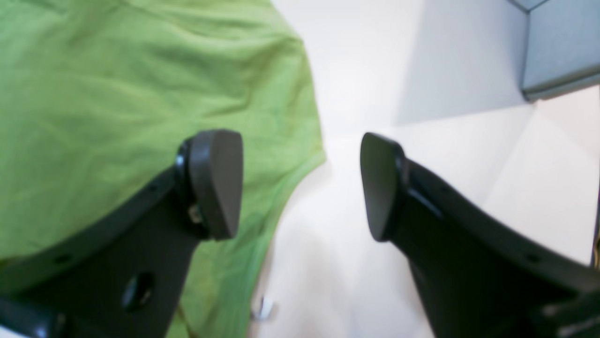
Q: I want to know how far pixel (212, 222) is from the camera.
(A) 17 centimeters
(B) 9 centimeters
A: B
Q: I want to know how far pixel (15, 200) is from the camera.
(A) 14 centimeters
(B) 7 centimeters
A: A
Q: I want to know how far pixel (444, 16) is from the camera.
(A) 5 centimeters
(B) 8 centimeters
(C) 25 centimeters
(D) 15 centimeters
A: C
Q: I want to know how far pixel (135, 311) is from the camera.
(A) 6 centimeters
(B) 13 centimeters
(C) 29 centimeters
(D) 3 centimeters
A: A
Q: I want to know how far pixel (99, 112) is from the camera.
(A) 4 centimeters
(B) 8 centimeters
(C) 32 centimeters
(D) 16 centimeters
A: D
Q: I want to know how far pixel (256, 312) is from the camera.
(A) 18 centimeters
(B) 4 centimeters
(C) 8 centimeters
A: A
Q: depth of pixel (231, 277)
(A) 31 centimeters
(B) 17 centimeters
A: B
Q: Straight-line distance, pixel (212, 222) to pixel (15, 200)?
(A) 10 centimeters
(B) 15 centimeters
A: B
